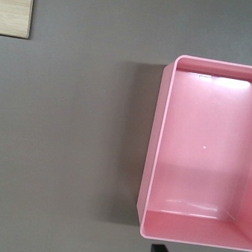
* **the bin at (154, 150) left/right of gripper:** right
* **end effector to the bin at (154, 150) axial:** 34.2cm
